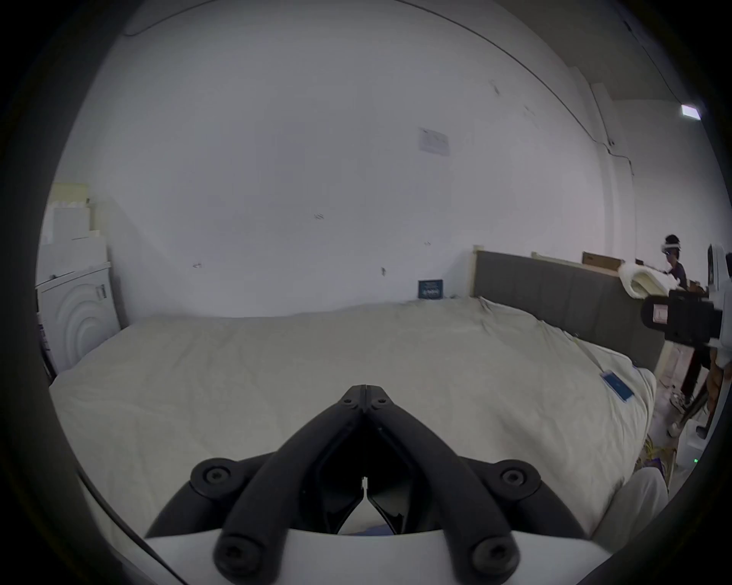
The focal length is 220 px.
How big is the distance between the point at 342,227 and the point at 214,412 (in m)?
0.927

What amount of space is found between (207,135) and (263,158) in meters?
0.365

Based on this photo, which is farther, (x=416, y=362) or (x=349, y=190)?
(x=349, y=190)

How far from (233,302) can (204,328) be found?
9.01 inches

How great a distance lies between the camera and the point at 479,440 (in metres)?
0.317

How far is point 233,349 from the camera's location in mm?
619

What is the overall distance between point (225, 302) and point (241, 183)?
23.30 inches

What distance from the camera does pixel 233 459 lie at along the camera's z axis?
0.251 metres

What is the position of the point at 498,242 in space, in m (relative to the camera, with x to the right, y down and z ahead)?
(0.952, -0.366, 1.357)

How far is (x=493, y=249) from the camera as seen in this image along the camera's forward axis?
53.57 inches

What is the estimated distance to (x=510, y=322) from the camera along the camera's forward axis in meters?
0.808

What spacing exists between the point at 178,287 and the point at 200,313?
0.605ft

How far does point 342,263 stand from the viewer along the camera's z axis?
1.075 m

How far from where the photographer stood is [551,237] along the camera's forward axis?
157.9 cm

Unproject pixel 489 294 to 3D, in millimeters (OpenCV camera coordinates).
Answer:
(692, 8, 1094)

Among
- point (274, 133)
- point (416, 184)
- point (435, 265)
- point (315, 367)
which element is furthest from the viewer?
point (435, 265)

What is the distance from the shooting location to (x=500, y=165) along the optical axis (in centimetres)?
121.9

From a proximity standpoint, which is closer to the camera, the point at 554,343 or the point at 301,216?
the point at 554,343

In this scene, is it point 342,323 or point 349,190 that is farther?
point 349,190

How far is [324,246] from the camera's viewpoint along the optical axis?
1.028 metres

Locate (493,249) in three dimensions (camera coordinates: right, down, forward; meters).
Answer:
(0.902, -0.314, 1.357)

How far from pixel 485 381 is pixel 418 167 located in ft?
3.634

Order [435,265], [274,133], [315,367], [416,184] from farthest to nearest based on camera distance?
[435,265], [416,184], [274,133], [315,367]
